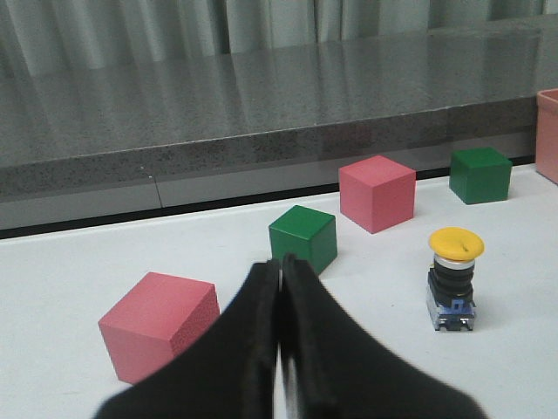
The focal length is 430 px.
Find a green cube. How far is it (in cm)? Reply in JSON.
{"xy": [302, 231], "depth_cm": 39.9}
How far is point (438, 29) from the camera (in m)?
1.098
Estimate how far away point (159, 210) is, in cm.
55.6
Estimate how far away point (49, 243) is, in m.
0.518
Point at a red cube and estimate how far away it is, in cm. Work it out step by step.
Position in the image: (377, 185)
Edge pixels: (340, 194), (414, 194)
Span in pixels = 414 - 340 = 74 px
Real span ≈ 8.1 cm
Distance = focal length · real span / span in pixels = 430 · 8.1 / 74 = 47.1 cm
